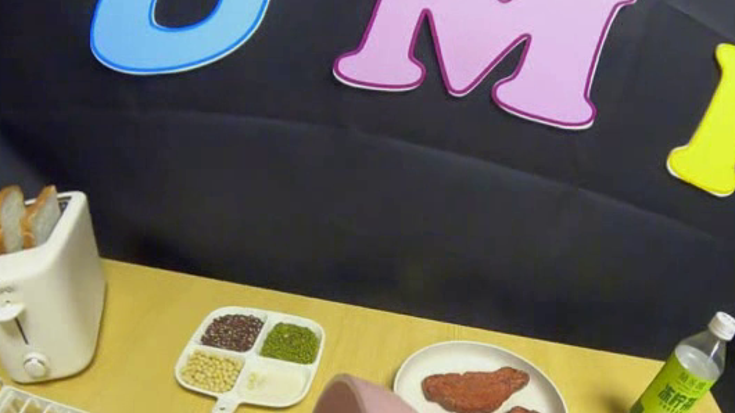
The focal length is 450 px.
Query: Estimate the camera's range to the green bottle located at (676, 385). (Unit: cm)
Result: Roughly 34.6 cm.
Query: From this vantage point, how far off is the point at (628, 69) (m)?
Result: 0.524 m, roughly.
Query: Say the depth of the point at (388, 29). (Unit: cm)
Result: The point at (388, 29) sits about 52.6 cm away.
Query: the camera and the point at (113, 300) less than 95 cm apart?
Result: Yes.
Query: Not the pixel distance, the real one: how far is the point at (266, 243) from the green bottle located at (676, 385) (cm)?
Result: It comes to 55.8 cm.
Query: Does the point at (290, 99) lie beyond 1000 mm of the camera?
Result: No.
